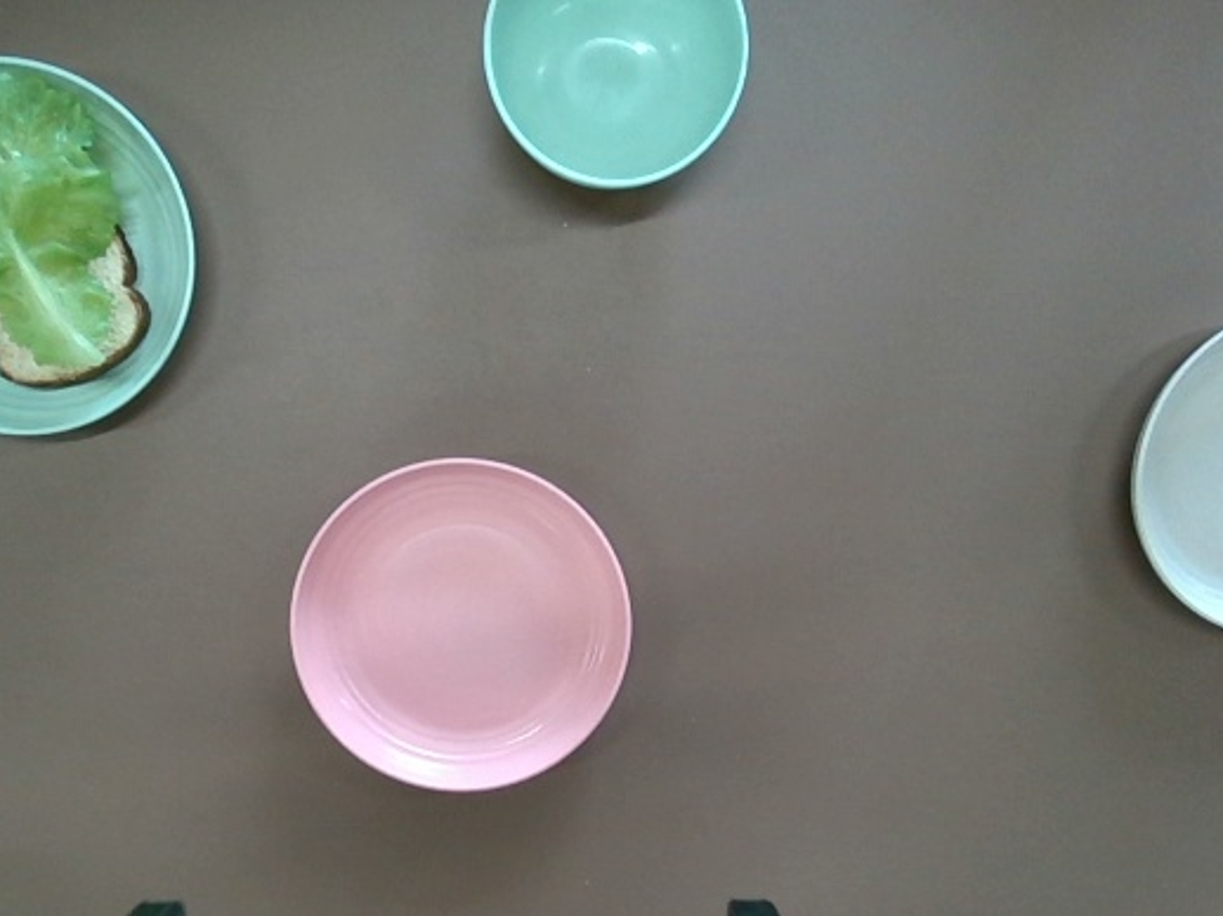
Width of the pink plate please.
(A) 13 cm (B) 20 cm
(B)
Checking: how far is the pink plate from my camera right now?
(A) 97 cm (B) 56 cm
(B)
